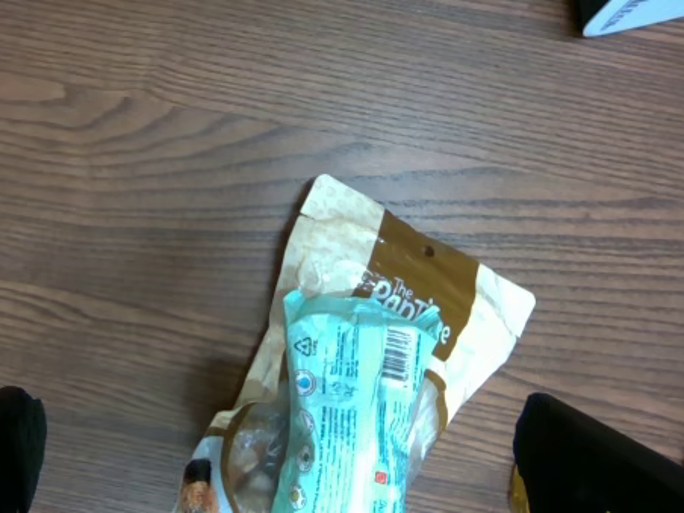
In the gripper's forward direction, the gap from the tips to the small white barcode label measures 12.4 cm.
To bring the tool in line with the small white barcode label, nudge it right.
The approach-axis offset between the TCP and the teal packet is 12.4 cm.
The side-to-side move that centers the gripper on the teal packet is 4.4 cm right.
